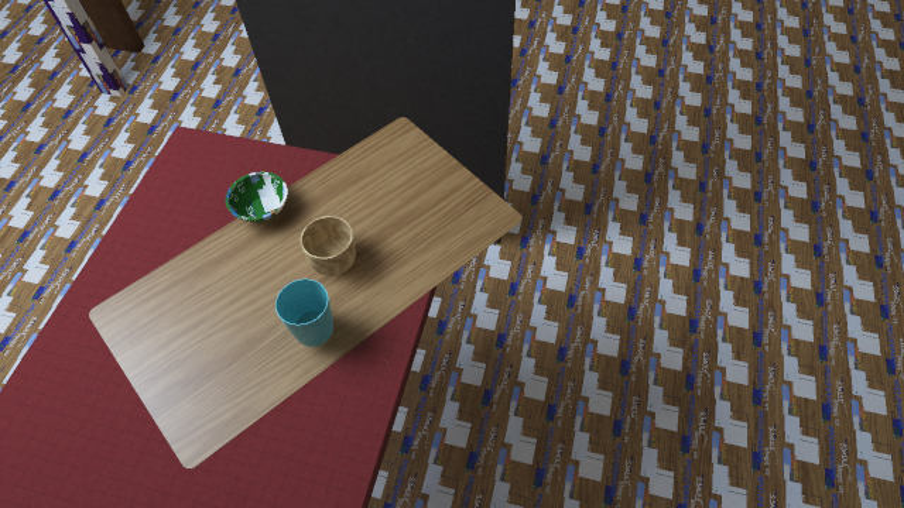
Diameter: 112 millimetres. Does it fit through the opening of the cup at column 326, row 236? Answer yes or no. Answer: No
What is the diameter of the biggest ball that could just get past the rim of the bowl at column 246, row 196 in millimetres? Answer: 88 millimetres
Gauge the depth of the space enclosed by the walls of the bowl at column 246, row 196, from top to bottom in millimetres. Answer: 32 millimetres
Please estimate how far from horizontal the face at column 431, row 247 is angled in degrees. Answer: 0 deg
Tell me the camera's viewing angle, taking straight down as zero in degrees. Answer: 34 deg
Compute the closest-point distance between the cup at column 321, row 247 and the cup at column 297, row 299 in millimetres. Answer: 52 millimetres
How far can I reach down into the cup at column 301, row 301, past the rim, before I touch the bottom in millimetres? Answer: 76 millimetres
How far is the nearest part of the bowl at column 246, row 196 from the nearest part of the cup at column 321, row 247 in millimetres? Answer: 71 millimetres
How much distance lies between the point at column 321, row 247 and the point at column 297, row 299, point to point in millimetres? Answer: 121 millimetres
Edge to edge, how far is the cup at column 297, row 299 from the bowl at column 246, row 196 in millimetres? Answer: 165 millimetres
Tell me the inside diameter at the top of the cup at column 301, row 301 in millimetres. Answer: 69 millimetres
